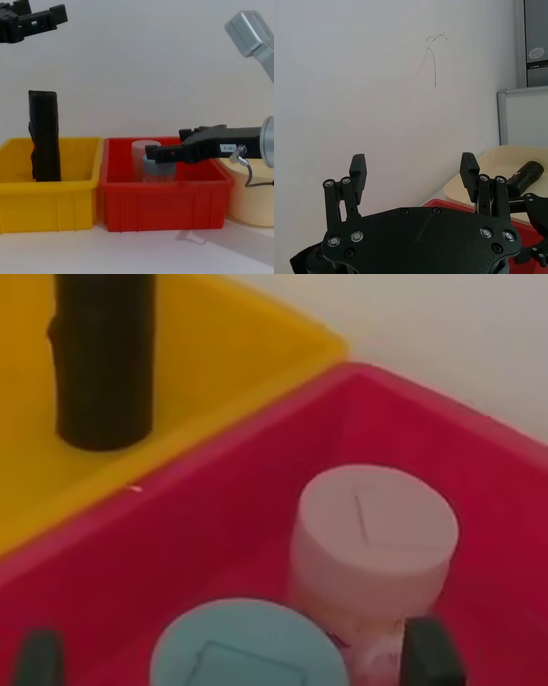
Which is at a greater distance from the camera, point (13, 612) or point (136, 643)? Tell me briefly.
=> My answer is point (136, 643).
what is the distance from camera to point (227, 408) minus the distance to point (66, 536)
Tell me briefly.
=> Close to 0.065m.
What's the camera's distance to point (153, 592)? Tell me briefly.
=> Depth: 0.293m.
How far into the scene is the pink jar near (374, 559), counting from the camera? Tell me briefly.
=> Estimated at 0.238m.
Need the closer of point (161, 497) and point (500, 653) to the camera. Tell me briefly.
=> That would be point (161, 497).
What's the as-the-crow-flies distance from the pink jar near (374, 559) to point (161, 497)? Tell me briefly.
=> Looks like 0.077m.
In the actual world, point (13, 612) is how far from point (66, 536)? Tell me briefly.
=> My estimate is 0.028m.
